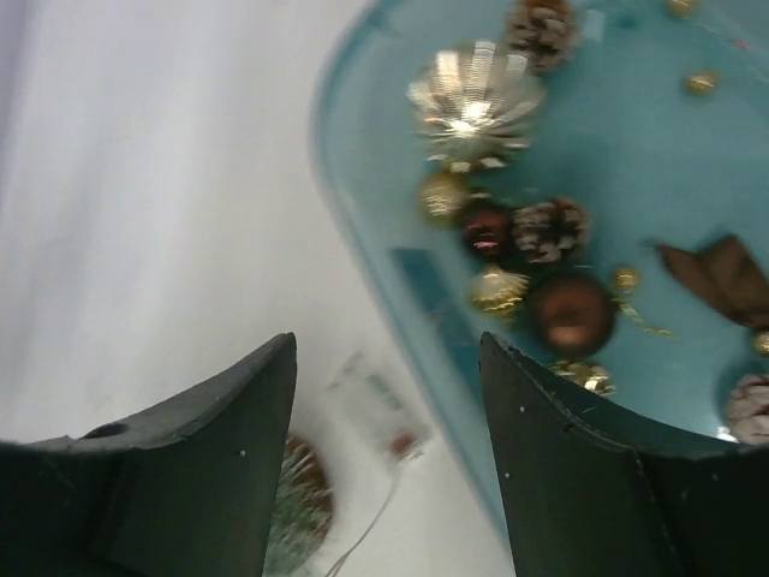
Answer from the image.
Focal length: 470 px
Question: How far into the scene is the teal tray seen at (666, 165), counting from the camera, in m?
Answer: 0.259 meters.

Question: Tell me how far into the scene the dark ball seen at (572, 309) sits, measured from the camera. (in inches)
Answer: 9.5 inches.

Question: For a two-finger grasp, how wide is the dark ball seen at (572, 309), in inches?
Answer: 1.8 inches.

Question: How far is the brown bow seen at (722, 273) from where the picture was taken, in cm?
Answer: 23.2 centimeters.

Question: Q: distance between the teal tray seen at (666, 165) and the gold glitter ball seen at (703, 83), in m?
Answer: 0.045 meters.

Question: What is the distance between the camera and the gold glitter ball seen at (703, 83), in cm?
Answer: 25.1 centimeters.

